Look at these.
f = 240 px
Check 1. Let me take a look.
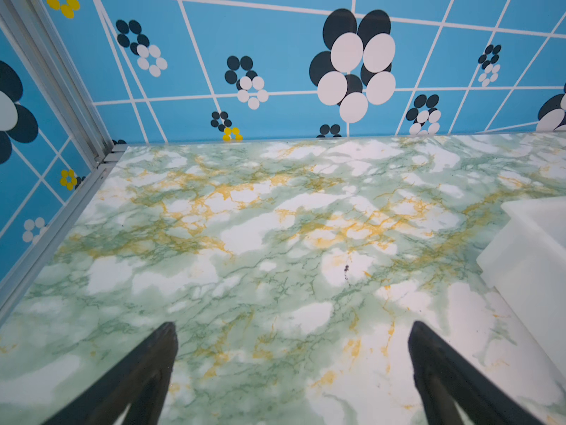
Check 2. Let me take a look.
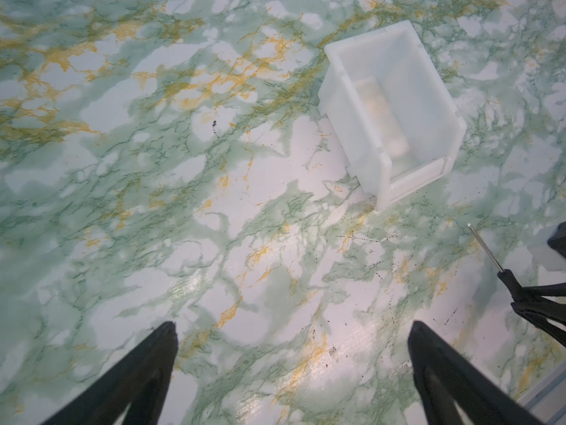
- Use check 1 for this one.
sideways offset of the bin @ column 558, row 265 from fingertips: 20.9 cm to the right
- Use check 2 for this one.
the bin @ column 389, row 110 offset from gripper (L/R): 15.0 cm to the right
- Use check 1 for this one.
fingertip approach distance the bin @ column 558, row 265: 7.8 cm
